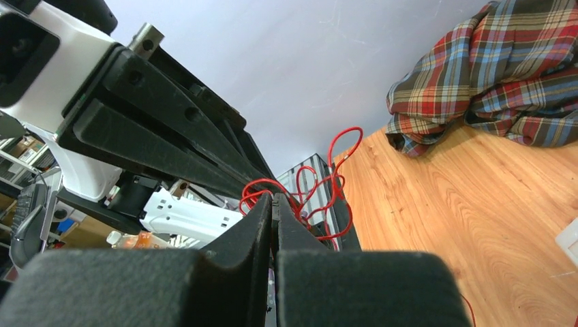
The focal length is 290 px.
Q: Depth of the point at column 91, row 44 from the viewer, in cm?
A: 14.0 centimeters
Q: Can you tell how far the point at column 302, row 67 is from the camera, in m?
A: 0.604 meters
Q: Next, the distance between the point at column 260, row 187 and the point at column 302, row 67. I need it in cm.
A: 48.4 centimeters
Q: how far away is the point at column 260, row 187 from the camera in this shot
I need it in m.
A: 0.169 meters
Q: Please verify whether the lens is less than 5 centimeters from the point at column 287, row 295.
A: yep
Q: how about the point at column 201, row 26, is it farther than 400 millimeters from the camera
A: yep
